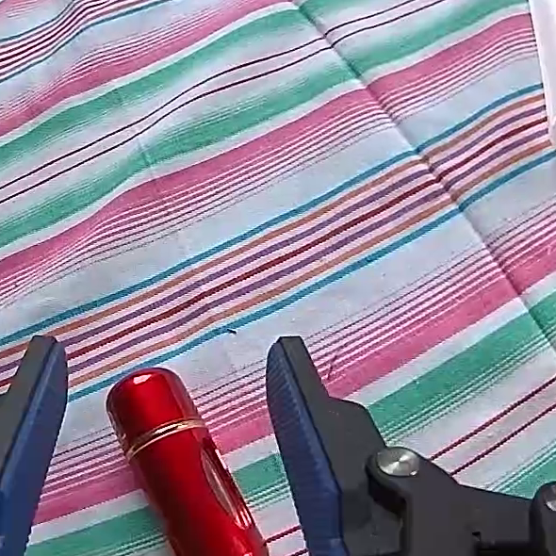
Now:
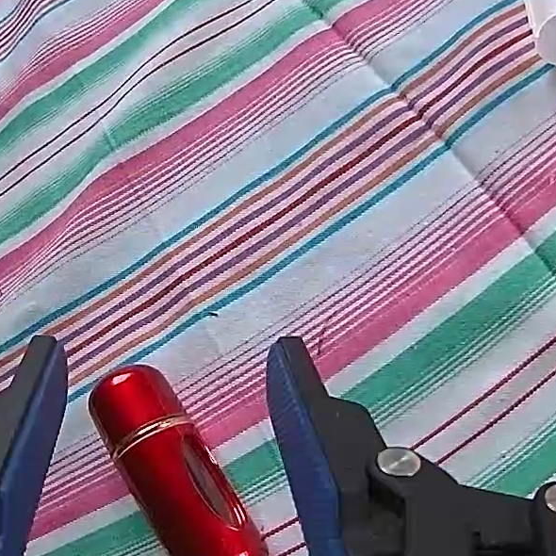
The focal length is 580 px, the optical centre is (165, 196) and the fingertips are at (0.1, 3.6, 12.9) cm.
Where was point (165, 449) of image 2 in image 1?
[181, 450]
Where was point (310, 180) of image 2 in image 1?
[333, 222]
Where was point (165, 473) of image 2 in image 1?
[179, 472]
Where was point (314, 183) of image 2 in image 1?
[337, 225]
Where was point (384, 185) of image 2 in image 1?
[400, 236]
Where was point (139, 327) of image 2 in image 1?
[158, 335]
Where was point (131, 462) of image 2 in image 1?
[146, 459]
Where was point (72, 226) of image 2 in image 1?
[97, 231]
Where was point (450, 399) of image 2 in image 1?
[444, 431]
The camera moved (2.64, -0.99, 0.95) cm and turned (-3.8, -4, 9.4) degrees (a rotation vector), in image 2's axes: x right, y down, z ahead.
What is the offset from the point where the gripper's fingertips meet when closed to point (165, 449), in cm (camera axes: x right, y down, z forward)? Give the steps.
In image 1: (181, 450)
Lens distortion: large, but it has little effect on this depth
Corrected for the turn = (181, 450) rotated by (3.8, 4, -9.4) degrees = (258, 398)
Parallax in x = 258 - 165 = 93 px
Pixels from centre = 258 - 165 = 93 px
Depth = (focal length · move right - pixels from centre · move ahead) / parallax = (580 · 2.64 - 93 · 0.95) / 93 = (1531.2 - 88.35) / 93 = 1442.85 / 93 = 15.5 cm
Right of the camera ≈ 0.0 cm
Down from the camera ≈ 7.3 cm
Offset = (right, down, depth) - fingertips = (0.0, 7.3, 15.5) - (0.1, 3.6, 12.9) = (-0.1, 3.7, 2.6) cm
If I closed now, would that point be between the fingertips? no
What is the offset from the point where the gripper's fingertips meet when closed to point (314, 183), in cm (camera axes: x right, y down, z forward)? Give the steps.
In image 1: (337, 225)
Lens distortion: small
Corrected for the turn = (337, 225) rotated by (3.8, 4, -9.4) degrees = (381, 154)
Parallax in x = 381 - 314 = 67 px
Pixels from centre = 381 - 165 = 216 px
Depth = (focal length · move right - pixels from centre · move ahead) / parallax = (580 · 2.64 - 216 · 0.95) / 67 = (1531.2 - 205.2) / 67 = 1326 / 67 = 19.8 cm
Right of the camera ≈ 5.2 cm
Down from the camera ≈ -0.5 cm
Offset = (right, down, depth) - fingertips = (5.2, -0.5, 19.8) - (0.1, 3.6, 12.9) = (5.1, -4.1, 6.9) cm
If I closed now, would that point be between the fingertips? no
